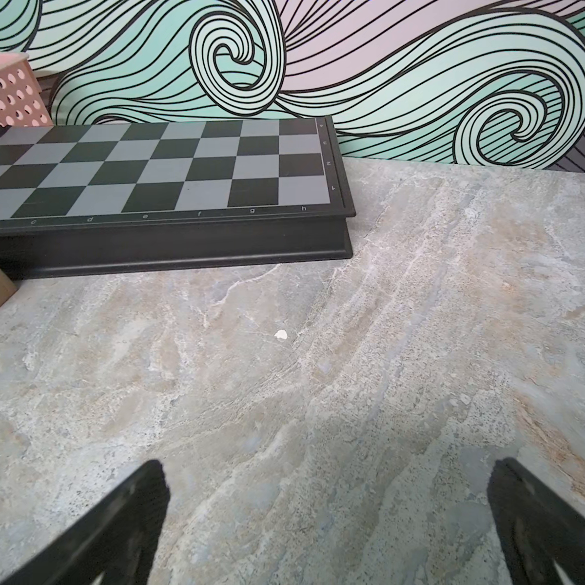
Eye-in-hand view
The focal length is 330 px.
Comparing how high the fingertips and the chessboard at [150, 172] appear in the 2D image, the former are lower.
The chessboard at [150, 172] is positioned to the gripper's left.
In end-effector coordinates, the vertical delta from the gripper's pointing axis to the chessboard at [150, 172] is 46 millimeters up.
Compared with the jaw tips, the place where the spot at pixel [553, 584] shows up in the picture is lower.
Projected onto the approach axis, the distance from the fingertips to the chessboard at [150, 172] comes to 233 millimeters.
